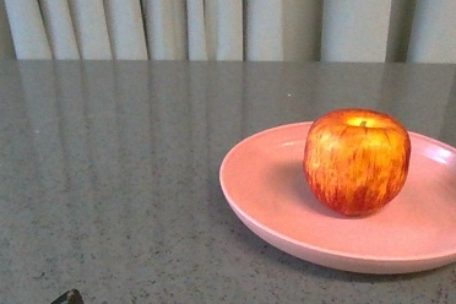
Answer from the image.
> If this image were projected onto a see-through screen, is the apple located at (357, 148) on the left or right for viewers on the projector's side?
right
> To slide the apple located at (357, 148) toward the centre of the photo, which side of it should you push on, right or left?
right
